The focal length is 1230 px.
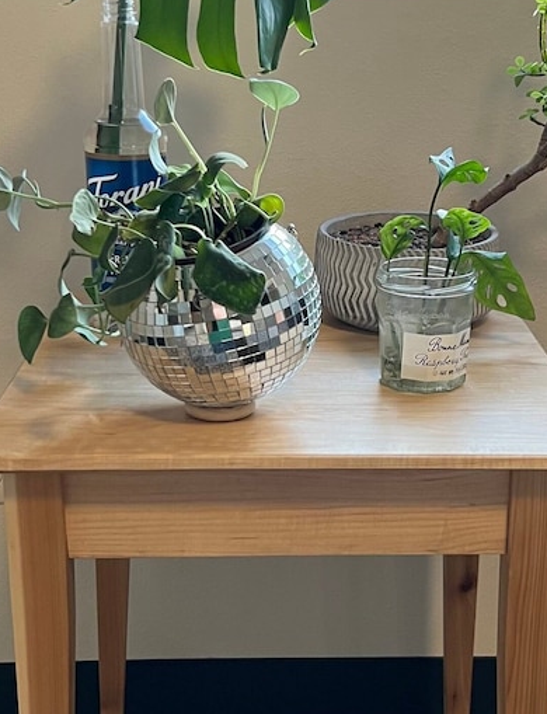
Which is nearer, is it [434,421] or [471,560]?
[434,421]

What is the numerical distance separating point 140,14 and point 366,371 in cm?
36

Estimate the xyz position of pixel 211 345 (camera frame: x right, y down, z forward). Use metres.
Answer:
(-0.05, -0.01, 0.92)

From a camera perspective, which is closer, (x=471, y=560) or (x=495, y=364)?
(x=495, y=364)

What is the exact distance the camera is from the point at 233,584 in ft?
4.98

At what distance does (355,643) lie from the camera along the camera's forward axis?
1.54 meters

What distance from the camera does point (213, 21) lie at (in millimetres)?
908

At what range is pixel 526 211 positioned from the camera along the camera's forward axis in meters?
1.40

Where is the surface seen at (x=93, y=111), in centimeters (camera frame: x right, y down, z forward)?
(-19, -26, 136)

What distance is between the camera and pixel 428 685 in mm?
1545

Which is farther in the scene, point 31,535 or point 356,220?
point 356,220

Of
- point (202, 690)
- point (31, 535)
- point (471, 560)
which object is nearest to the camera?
point (31, 535)

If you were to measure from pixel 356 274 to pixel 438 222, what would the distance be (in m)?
0.09

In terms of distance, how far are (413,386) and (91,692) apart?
0.75 meters

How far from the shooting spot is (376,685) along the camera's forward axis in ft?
5.08

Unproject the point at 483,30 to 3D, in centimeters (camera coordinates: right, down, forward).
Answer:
(22, -34, 134)

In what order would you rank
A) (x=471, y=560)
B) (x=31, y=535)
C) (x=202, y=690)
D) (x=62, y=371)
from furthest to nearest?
1. (x=202, y=690)
2. (x=471, y=560)
3. (x=62, y=371)
4. (x=31, y=535)

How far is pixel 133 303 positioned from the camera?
88 cm

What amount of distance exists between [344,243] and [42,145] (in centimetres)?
39

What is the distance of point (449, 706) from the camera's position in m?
1.37

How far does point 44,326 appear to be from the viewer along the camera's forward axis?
3.12ft

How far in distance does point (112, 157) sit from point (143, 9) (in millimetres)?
201

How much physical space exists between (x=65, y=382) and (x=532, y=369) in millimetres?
410
